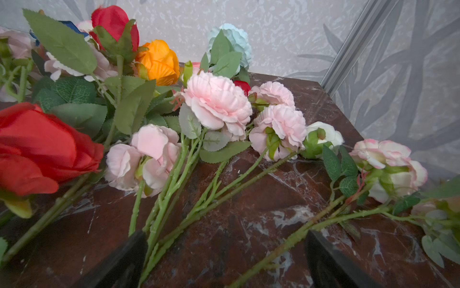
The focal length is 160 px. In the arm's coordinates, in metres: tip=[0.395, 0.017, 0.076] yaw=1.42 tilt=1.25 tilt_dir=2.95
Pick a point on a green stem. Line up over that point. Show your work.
Green stem: pixel (135, 214)
Going straight down, the gripper lands at: (212, 264)
Offset right in the picture: about -0.070 m
Offset up in the picture: about 0.029 m
Picture right, in the arm's axes = (cos(yaw), sin(yaw)) = (cos(1.42), sin(1.42)) = (0.150, 0.989)
Picture up, in the arm's axes = (-sin(yaw), cos(yaw)) = (-0.989, 0.150)
Move = offset right * picture right + offset up * picture up = -0.070 * (0.150, 0.989) + 0.029 * (-0.989, 0.150) = (-0.039, -0.065) m
Target = tip + move = (0.395, 0.017) + (-0.039, -0.065) = (0.356, -0.048) m
Length of the move = sqrt((-0.039)^2 + (-0.065)^2) = 0.076 m
Lined up already (within 0.02 m)? 0.076 >= 0.02, so no
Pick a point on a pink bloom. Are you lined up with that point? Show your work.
Pink bloom: pixel (278, 117)
Going straight down, the gripper lands at: (212, 264)
Offset right in the picture: about 0.073 m
Offset up in the picture: about 0.136 m
Picture right, in the arm's axes = (cos(yaw), sin(yaw)) = (cos(1.42), sin(1.42)) = (0.150, 0.989)
Picture up, in the arm's axes = (-sin(yaw), cos(yaw)) = (-0.989, 0.150)
Move = offset right * picture right + offset up * picture up = 0.073 * (0.150, 0.989) + 0.136 * (-0.989, 0.150) = (-0.124, 0.093) m
Target = tip + move = (0.395, 0.017) + (-0.124, 0.093) = (0.271, 0.110) m
Length of the move = sqrt((-0.124)^2 + 0.093^2) = 0.155 m
Lined up (within 0.02 m)? 0.155 >= 0.02, so no
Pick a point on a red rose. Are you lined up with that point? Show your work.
Red rose: pixel (47, 153)
Going straight down, the gripper lands at: (212, 264)
Offset right in the picture: about -0.120 m
Offset up in the picture: about 0.044 m
Picture right, in the arm's axes = (cos(yaw), sin(yaw)) = (cos(1.42), sin(1.42)) = (0.150, 0.989)
Picture up, in the arm's axes = (-sin(yaw), cos(yaw)) = (-0.989, 0.150)
Move = offset right * picture right + offset up * picture up = -0.120 * (0.150, 0.989) + 0.044 * (-0.989, 0.150) = (-0.062, -0.112) m
Target = tip + move = (0.395, 0.017) + (-0.062, -0.112) = (0.333, -0.095) m
Length of the move = sqrt((-0.062)^2 + (-0.112)^2) = 0.128 m
Lined up (within 0.02 m)? 0.128 >= 0.02, so no
